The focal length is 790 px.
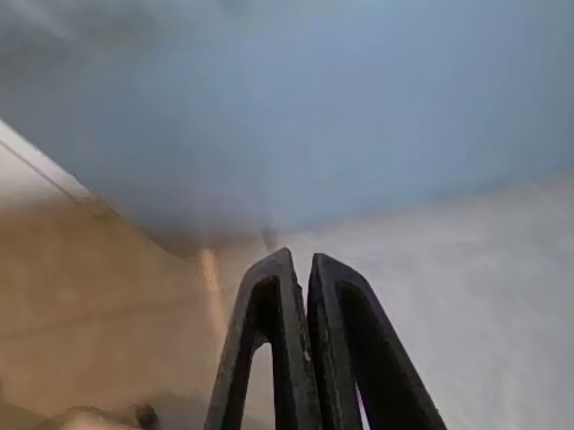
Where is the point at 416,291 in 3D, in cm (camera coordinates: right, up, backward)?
(17.2, -10.7, -109.7)

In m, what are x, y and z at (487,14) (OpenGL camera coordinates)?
(0.150, 0.151, -0.635)

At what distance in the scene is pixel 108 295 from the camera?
1192 mm

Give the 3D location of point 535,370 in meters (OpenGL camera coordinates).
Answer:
(0.322, -0.205, -1.047)

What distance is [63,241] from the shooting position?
1231mm

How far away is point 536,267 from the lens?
1.085 meters

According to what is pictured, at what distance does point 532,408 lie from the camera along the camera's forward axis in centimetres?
103.3

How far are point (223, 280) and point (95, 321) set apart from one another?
0.713ft

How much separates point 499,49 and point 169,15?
0.968 ft

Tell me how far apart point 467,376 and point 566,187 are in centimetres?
28.9

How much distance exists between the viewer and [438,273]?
1.102 metres

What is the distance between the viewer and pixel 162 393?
1.133 metres

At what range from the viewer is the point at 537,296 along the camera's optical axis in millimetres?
1074

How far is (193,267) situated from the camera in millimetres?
1181

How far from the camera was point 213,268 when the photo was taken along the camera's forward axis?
1172 millimetres

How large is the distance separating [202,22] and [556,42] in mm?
315

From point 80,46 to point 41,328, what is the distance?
73.5 centimetres
